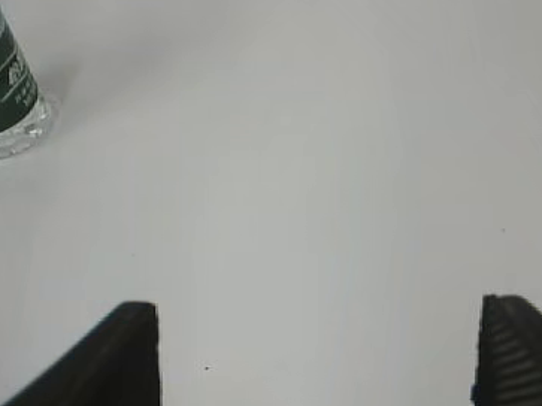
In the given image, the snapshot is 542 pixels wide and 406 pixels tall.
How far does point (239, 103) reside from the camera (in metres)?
0.477

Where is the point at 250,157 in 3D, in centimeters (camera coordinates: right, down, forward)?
(-1.3, -2.8, 45.0)

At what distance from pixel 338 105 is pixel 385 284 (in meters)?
0.134

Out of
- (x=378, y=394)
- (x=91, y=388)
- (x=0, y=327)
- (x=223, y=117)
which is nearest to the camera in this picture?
(x=91, y=388)

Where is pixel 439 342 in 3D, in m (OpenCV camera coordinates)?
(0.086, 0.071, 0.369)

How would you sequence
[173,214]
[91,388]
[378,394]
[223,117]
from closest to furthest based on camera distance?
[91,388] < [378,394] < [173,214] < [223,117]

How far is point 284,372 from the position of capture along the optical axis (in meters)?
0.367

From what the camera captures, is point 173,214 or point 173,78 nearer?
point 173,214

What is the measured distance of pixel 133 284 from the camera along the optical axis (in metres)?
0.404

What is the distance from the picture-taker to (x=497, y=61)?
0.482 m

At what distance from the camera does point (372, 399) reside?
355 mm

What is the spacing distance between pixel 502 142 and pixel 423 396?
0.173 m

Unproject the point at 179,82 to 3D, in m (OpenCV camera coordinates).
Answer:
(-0.060, -0.080, 0.491)

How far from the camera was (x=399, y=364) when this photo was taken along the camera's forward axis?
36.4cm

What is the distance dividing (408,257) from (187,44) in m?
0.224

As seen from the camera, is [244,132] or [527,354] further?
[244,132]

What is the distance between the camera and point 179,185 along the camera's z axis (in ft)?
1.448

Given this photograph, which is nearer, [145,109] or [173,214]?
[173,214]

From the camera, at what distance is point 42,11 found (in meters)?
0.543

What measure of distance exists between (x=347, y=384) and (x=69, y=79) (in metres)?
0.279

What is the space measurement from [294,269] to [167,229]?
3.07 inches

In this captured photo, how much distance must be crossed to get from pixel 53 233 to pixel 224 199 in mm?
98

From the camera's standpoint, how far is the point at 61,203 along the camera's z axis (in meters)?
0.439
